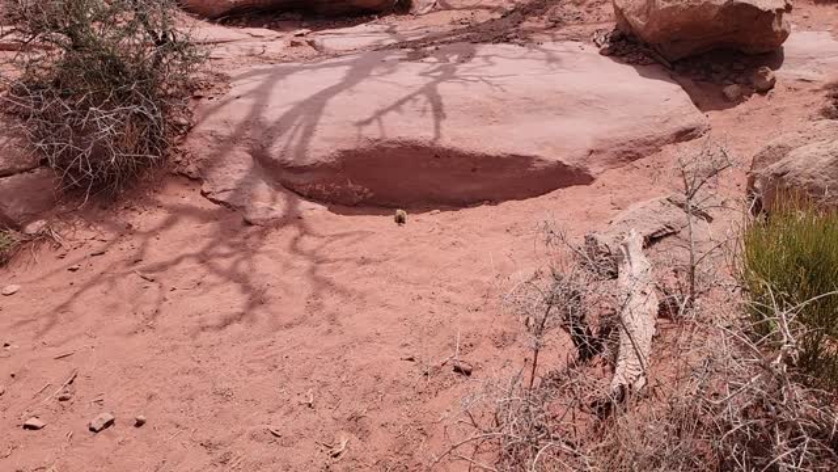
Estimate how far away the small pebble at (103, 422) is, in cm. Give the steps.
Edges: (89, 430), (113, 414)
Real size ~ 11.1 cm
Apparent size = sqrt((113 - 89)**2 + (430 - 414)**2) = 29 px
Focal length ~ 730 px
Depth = focal length * real size / apparent size = 730 * 11.1 / 29 = 279.4 cm
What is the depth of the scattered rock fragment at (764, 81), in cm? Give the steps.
Edges: (763, 66), (763, 93)
Real size ~ 18.2 cm
Apparent size = 93 - 66 = 27 px
Depth = focal length * real size / apparent size = 730 * 18.2 / 27 = 492.1 cm
